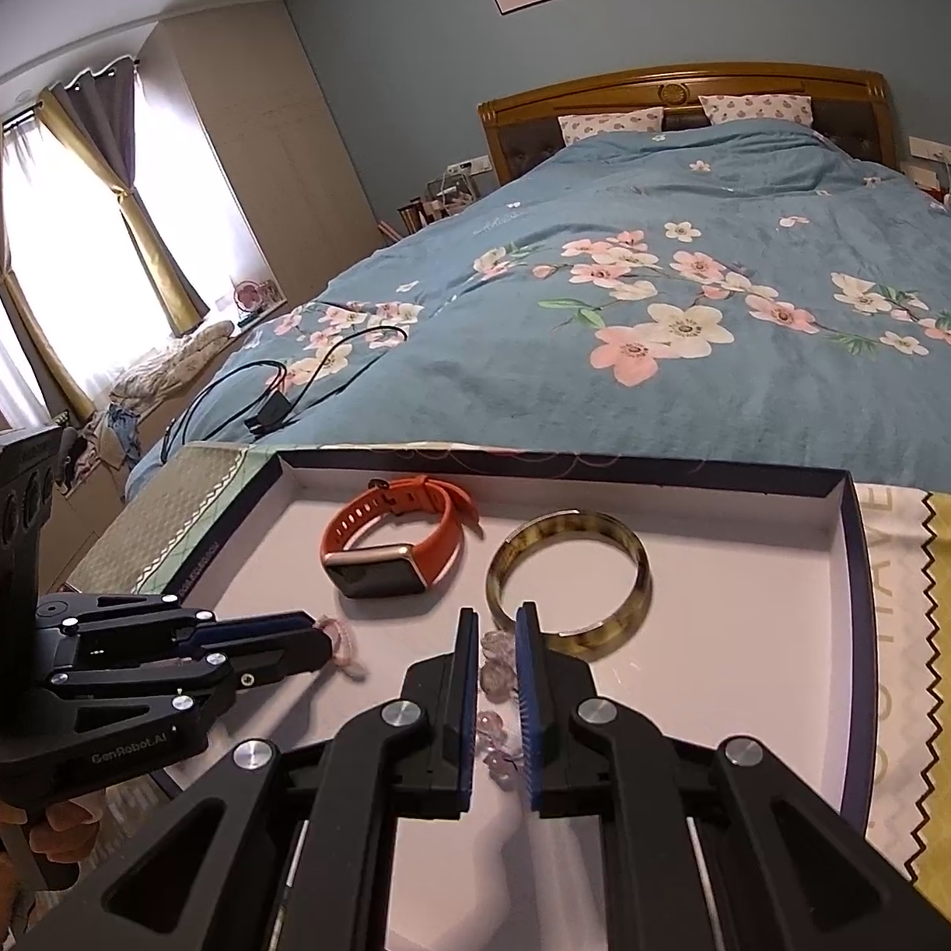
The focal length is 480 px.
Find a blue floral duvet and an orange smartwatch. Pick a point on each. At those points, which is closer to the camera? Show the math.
Blue floral duvet: at (742, 291), depth ≈ 46.2 cm
Orange smartwatch: at (374, 571), depth ≈ 19.1 cm
Comparison: 19.1 < 46.2
Closer: orange smartwatch
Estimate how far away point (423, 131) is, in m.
1.92
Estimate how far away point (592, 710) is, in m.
0.08
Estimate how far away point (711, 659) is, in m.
0.14
